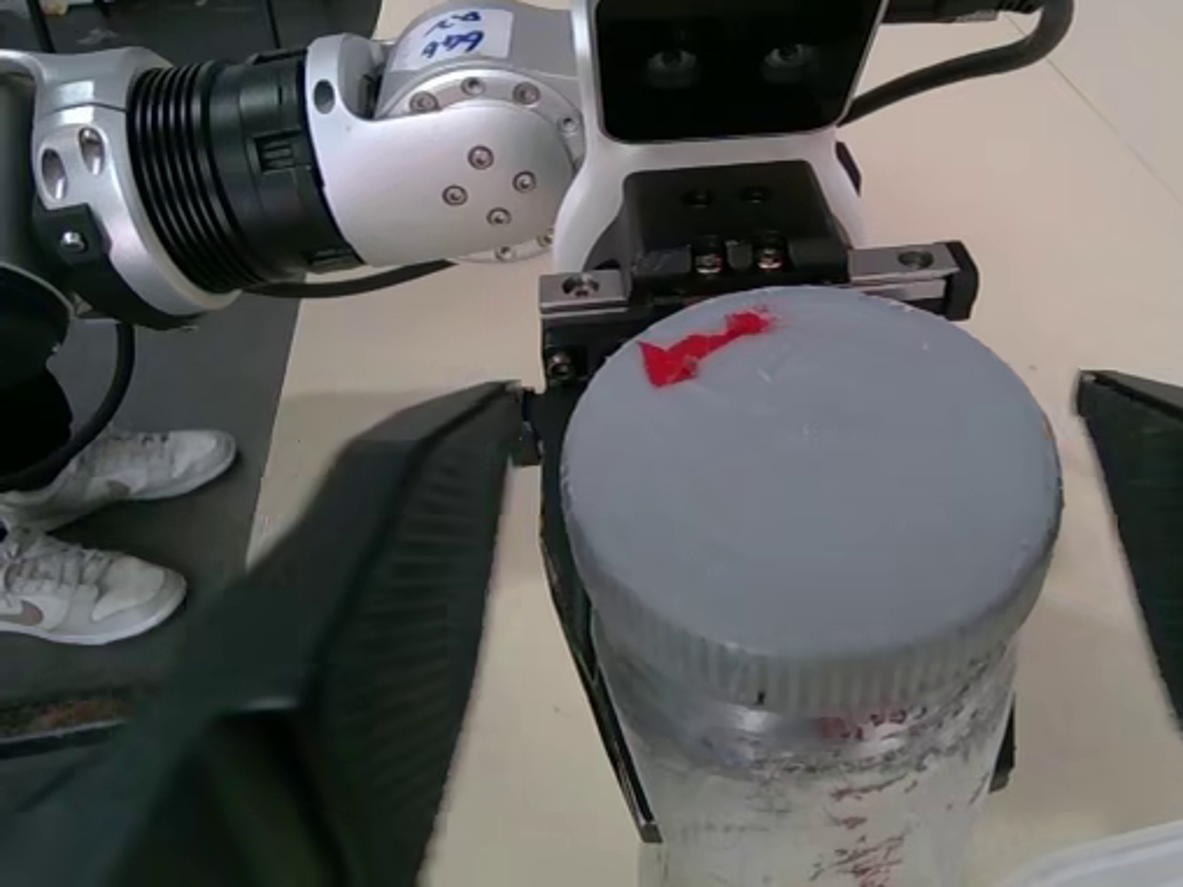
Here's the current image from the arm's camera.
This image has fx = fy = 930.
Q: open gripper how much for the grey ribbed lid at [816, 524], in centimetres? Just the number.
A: 4.5
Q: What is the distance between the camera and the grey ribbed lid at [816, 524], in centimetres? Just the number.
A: 7.9
